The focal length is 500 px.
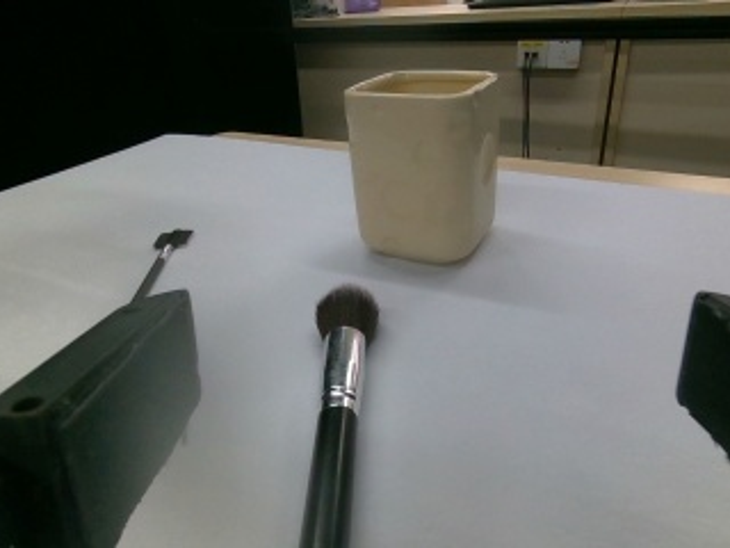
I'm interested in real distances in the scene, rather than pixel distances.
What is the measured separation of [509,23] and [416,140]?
38.08 inches

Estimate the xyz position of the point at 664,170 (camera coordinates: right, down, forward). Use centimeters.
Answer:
(85.5, -29.6, 135.9)

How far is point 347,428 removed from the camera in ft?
0.65

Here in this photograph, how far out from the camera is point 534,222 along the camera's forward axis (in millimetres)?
364

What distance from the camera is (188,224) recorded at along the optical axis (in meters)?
0.42

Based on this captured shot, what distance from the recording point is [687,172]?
1330mm

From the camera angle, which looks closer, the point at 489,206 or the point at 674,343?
the point at 674,343

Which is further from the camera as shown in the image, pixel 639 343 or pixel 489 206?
pixel 489 206

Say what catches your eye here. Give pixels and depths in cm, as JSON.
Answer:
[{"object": "powder brush", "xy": [338, 400], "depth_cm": 20.8}]

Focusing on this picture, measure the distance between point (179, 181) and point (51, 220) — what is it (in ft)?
0.39

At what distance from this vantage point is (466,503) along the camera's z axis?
17.7 cm

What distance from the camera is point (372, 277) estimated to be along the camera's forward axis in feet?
1.05

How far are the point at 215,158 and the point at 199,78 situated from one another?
718mm

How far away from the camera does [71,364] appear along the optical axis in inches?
2.62

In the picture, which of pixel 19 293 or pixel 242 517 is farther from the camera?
pixel 19 293

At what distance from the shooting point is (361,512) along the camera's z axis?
7.10 inches

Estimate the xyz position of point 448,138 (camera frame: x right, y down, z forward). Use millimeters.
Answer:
(47, -76, 275)

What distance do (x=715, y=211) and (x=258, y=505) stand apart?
367 mm
